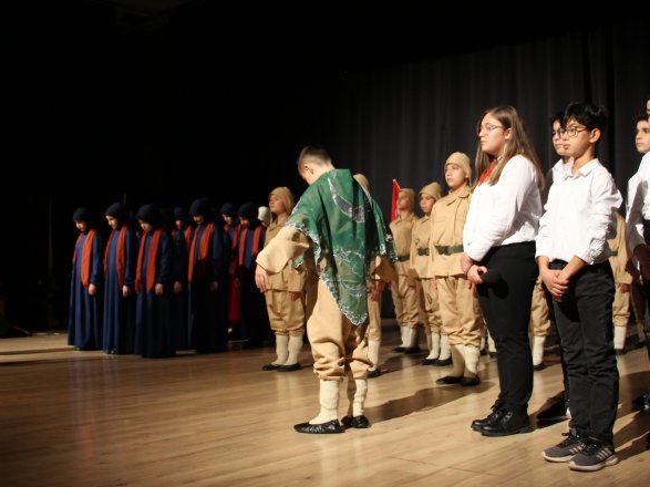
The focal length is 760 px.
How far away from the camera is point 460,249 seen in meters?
4.95

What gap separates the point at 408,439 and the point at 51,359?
15.6 ft

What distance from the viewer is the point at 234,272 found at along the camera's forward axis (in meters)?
7.98

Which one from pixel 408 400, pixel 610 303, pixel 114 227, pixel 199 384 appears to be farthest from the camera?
pixel 114 227

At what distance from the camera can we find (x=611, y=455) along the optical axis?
8.99ft

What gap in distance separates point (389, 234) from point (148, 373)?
2.87 m

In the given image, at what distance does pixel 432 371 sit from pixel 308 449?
8.06 feet

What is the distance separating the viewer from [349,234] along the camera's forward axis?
11.2 feet

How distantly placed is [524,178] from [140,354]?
481 centimetres

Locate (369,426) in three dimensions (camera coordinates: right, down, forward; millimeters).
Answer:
(209, 864, 3597)

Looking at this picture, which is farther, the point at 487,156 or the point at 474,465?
the point at 487,156

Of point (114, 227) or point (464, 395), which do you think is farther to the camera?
point (114, 227)

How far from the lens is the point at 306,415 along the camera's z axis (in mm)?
3919

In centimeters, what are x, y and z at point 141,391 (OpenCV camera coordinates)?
(-117, 94, 493)

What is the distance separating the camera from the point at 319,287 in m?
3.49

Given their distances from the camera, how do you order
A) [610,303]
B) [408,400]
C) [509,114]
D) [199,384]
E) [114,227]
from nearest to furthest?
[610,303], [509,114], [408,400], [199,384], [114,227]

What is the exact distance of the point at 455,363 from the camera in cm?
481

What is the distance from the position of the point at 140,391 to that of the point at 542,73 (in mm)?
6160

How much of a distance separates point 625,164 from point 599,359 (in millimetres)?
6011

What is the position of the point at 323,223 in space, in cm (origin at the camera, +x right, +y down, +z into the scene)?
(0, -9, 344)

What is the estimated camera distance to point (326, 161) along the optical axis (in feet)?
11.8

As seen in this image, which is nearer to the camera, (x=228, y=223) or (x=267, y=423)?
(x=267, y=423)

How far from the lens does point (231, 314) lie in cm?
813
